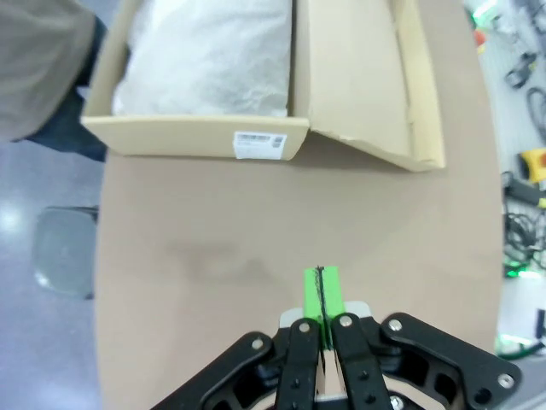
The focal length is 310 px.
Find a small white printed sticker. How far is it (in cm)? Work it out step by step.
Position in the image: (257, 145)
Edge pixels: (233, 145), (284, 145)
Span in pixels = 284 - 233 = 51 px
Actual span ~ 5.2 cm
Distance from the camera = focal length * actual span / span in pixels = 310 * 5.2 / 51 = 31.6 cm
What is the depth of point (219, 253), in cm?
35.9
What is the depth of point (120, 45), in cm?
28.0
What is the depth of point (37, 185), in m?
1.160
